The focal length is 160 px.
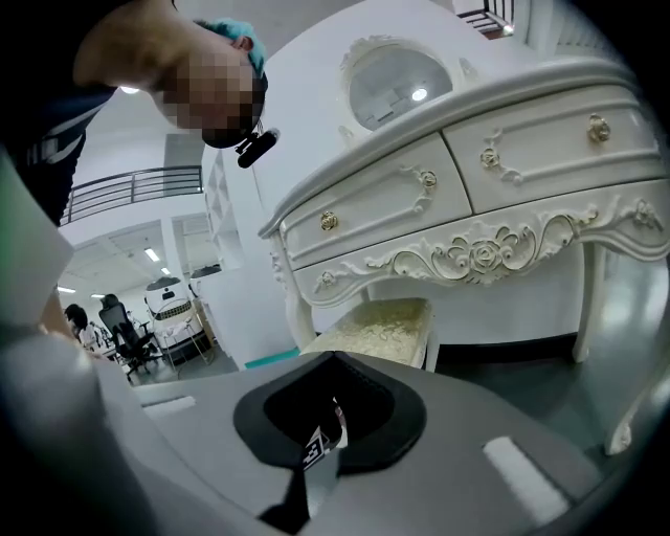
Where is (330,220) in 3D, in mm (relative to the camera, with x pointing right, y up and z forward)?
(-9, 80, 244)

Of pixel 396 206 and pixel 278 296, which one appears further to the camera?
pixel 278 296

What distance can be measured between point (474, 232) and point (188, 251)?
5.878m

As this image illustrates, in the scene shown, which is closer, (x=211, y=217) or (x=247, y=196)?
(x=247, y=196)

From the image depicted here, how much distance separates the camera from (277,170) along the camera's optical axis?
913 mm

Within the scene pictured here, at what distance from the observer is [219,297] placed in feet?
2.727

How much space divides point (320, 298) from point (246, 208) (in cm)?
108.7

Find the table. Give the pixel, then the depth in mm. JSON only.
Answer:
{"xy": [472, 178], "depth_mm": 136}

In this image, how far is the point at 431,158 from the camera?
0.512 ft

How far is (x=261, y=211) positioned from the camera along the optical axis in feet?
3.679

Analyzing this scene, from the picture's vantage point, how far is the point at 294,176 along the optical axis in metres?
0.837

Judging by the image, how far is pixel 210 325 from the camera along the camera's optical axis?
51.68 inches

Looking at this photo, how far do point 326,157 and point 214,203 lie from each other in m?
1.377

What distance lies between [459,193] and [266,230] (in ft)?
1.367

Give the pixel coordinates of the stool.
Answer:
(383, 319)

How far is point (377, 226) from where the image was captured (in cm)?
22.6

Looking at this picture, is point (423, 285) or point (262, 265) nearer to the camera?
point (423, 285)

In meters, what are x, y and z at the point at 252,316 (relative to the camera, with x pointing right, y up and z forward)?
(-0.554, -0.308, 0.965)

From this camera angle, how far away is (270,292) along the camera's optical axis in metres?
1.090
